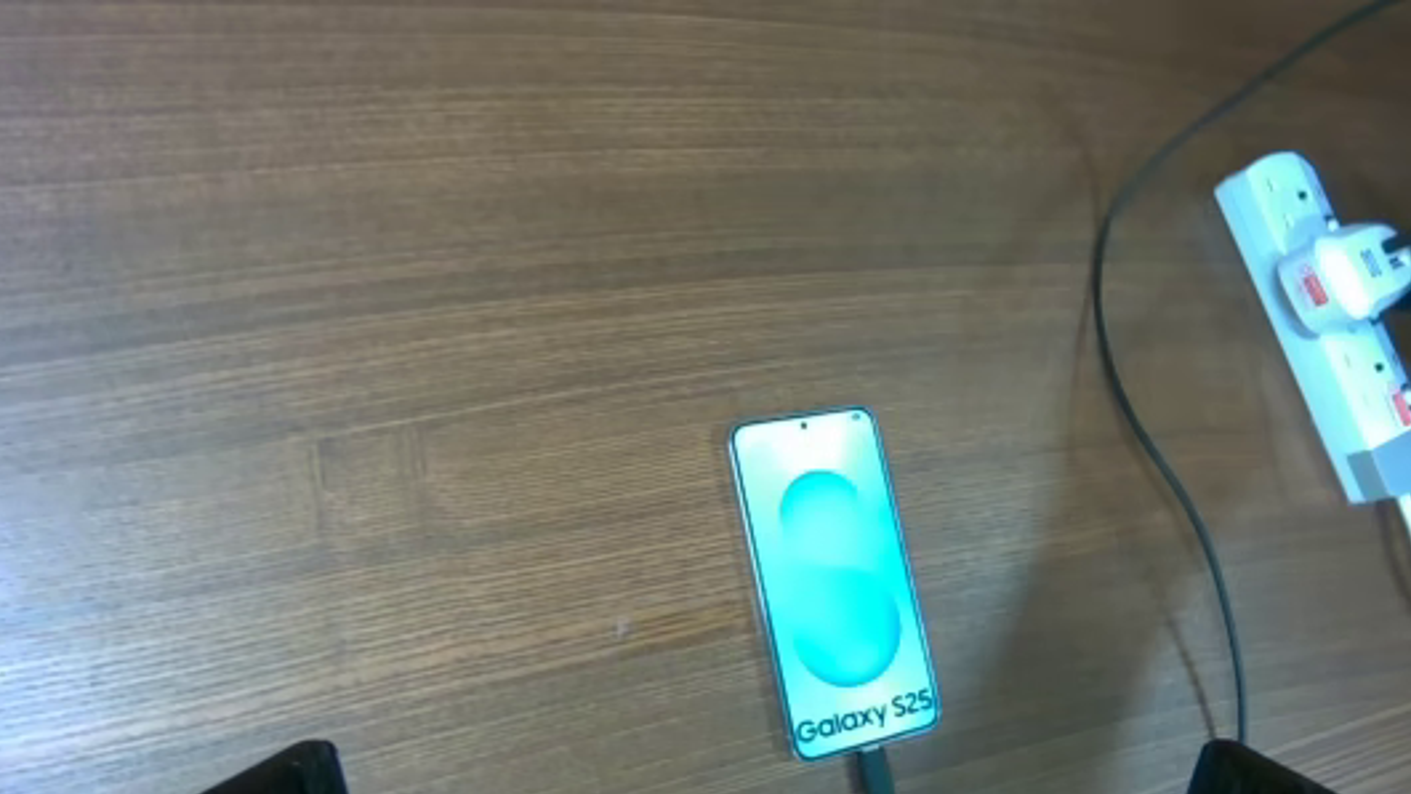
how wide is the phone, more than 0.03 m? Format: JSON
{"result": true}
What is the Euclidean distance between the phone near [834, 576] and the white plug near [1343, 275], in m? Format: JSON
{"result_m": 0.319}
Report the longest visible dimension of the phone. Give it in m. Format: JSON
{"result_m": 0.145}
